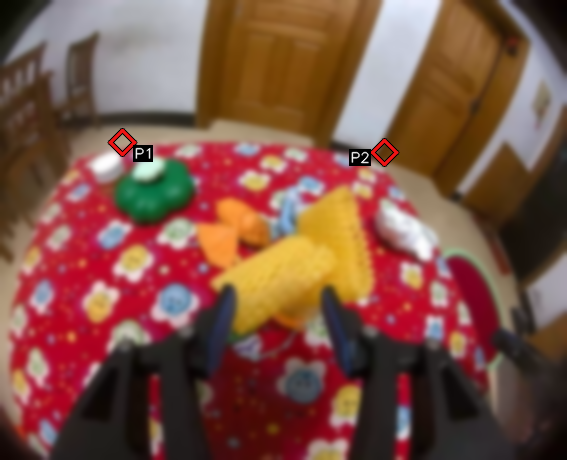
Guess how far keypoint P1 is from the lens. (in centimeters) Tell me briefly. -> I'd say 116.5 cm.
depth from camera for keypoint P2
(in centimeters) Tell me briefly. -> About 142.3 cm from the camera.
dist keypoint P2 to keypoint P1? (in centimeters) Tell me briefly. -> 194.0 cm or so.
